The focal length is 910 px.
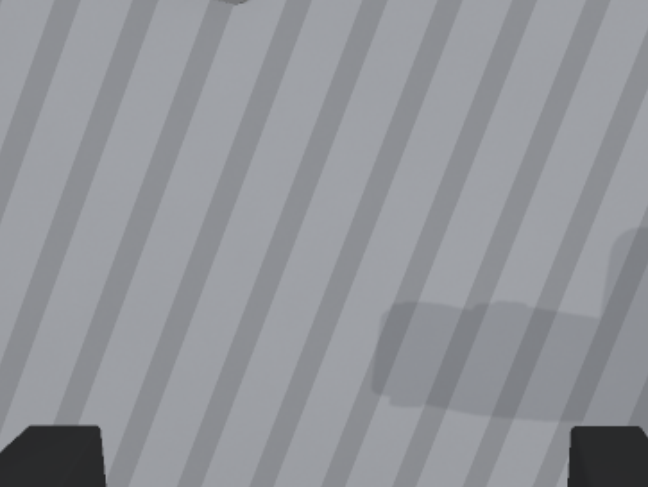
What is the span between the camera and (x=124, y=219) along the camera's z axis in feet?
0.54

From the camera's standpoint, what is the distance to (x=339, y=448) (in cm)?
16.8

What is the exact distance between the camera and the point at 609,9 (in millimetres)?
151

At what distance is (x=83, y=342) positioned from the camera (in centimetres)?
16.8

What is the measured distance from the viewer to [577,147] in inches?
6.13

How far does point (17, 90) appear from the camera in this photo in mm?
162

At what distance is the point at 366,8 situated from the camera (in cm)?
15.5

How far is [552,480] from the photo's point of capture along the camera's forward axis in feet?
0.55

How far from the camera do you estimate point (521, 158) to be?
157 mm
